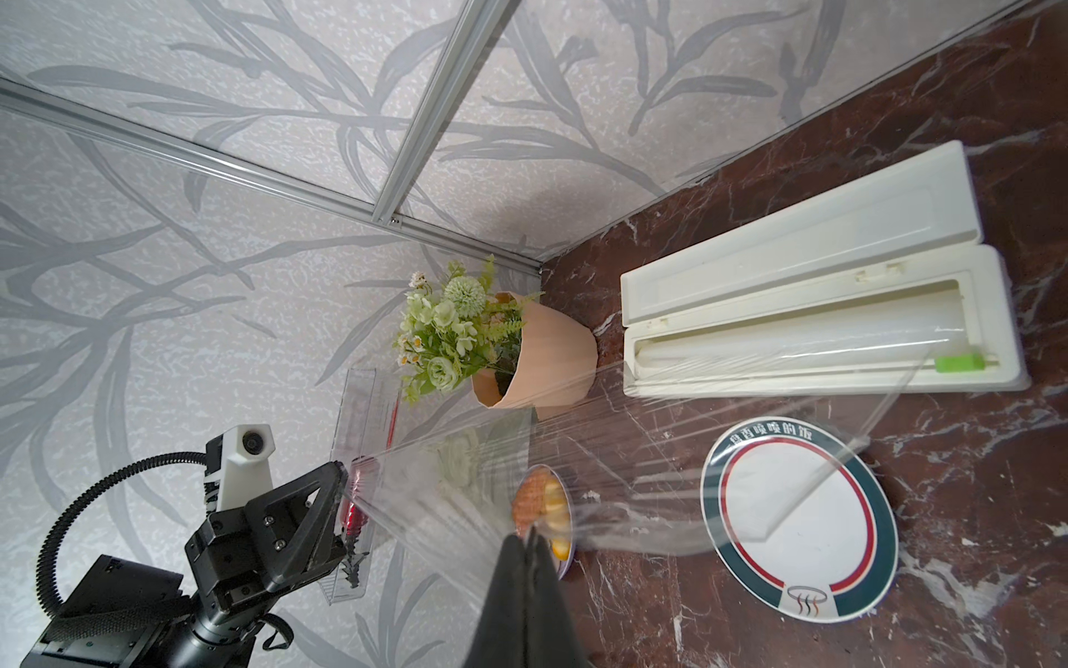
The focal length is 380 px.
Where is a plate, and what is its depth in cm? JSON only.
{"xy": [817, 569], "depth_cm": 37.0}
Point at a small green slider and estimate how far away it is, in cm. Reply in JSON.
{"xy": [965, 363], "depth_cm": 26.3}
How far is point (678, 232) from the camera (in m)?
0.589
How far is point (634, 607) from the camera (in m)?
0.546
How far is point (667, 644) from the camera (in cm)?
49.6
